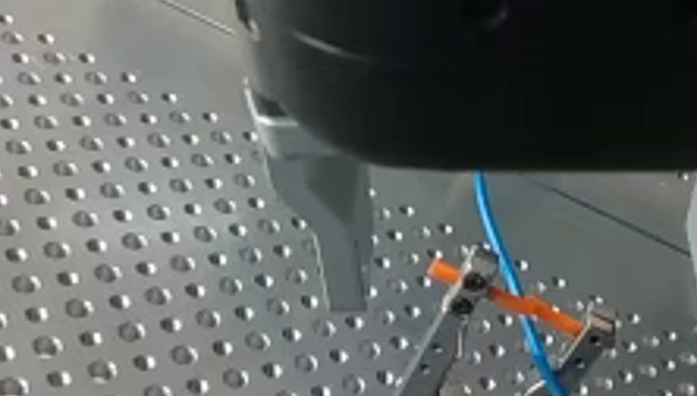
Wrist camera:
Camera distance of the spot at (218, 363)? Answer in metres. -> Looks like 0.353 metres.
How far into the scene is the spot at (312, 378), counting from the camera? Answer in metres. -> Estimated at 0.359 metres.
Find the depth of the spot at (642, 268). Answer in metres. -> About 0.469 metres from the camera.
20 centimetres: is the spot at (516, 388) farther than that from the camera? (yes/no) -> yes
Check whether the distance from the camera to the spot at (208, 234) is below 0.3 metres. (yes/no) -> no
